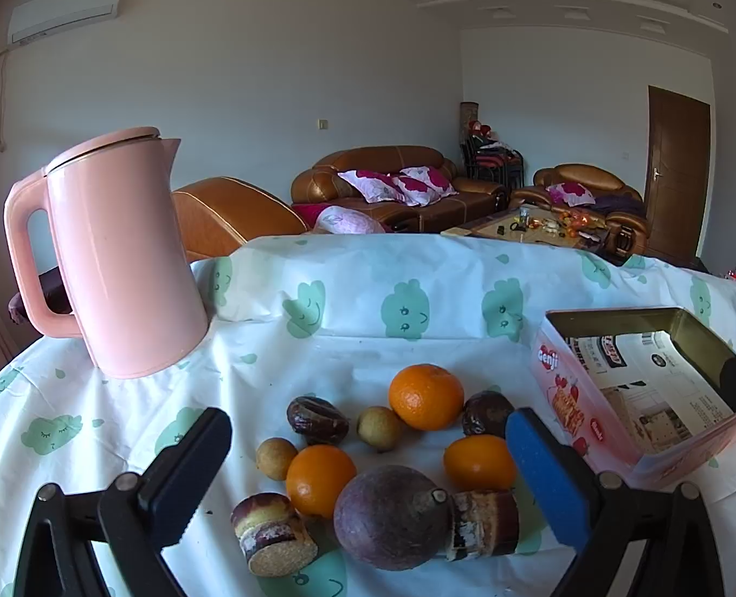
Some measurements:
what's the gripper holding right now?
it doesn't look like it's holding anything, as the space between its jaws is open.

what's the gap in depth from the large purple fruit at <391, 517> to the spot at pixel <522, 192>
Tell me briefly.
Something like 307.9 centimetres.

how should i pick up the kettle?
grab it by its handle and keep it upright in case there's water inside.

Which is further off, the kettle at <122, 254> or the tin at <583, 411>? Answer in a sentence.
The farther one is the kettle.

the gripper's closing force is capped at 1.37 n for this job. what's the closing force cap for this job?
1.37 n

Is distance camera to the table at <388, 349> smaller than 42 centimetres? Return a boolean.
true

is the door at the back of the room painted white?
no, the door is brown.

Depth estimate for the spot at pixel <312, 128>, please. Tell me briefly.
Maybe 253.2 centimetres.

